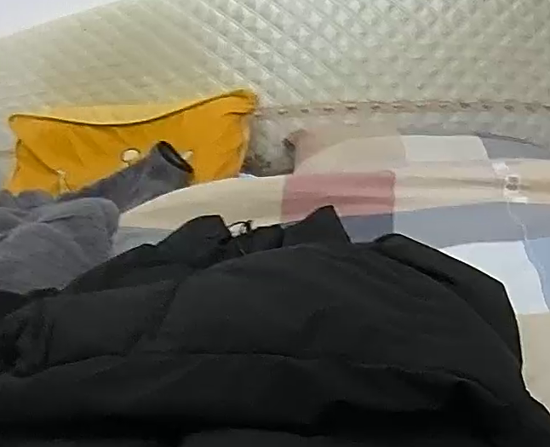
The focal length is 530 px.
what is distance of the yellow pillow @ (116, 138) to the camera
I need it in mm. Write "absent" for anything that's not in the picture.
1187 millimetres
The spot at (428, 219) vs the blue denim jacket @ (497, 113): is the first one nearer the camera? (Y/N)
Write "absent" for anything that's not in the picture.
absent
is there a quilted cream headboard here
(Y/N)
Y
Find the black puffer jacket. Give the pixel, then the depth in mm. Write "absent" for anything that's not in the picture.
(286, 410), 301 millimetres
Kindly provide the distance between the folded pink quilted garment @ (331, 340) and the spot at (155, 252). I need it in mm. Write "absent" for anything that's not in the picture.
absent
